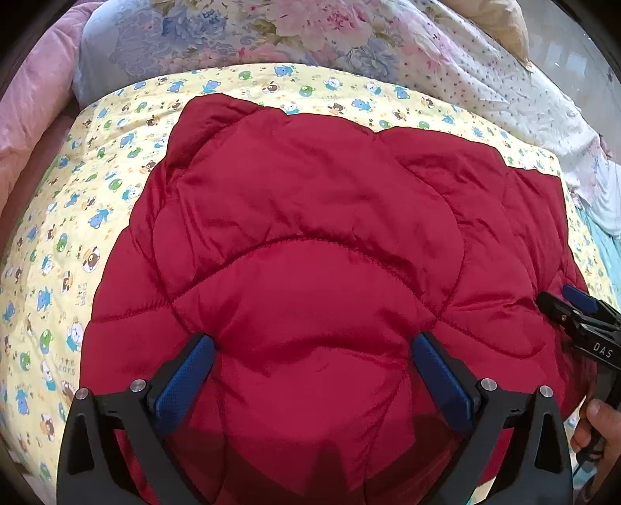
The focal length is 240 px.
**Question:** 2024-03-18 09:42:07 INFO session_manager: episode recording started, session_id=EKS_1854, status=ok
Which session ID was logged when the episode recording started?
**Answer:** EKS_1854

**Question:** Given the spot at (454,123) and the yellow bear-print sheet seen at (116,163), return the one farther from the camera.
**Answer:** the spot at (454,123)

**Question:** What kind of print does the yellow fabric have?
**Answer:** It has a print of small cartoon figures in blue, green and brown.

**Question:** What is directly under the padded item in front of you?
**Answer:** A pale yellow printed cloth is directly under it.

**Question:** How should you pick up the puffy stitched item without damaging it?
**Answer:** Pinch a fold of the fabric gently and lift slowly so the stitching doesn't snag or tear.

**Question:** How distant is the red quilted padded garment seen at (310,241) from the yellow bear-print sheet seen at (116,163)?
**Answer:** 42.0 cm

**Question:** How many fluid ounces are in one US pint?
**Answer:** 16 US fluid ounces

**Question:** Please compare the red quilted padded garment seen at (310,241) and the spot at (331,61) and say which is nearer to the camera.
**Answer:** the red quilted padded garment seen at (310,241)

